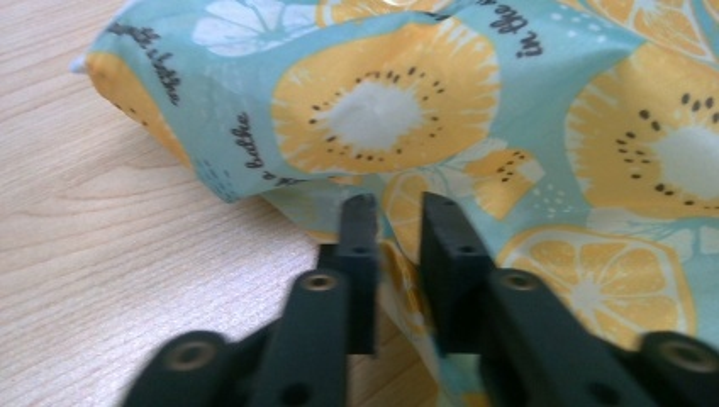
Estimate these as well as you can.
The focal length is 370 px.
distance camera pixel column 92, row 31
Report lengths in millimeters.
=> Roughly 152 millimeters.
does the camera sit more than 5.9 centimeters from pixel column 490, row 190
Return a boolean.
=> True
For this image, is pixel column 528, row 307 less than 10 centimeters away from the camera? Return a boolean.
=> True
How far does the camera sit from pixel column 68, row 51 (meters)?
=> Roughly 0.148 meters.
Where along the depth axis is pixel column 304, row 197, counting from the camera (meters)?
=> Roughly 0.117 meters.
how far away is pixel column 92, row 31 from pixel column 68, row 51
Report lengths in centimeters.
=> Roughly 1.3 centimeters.
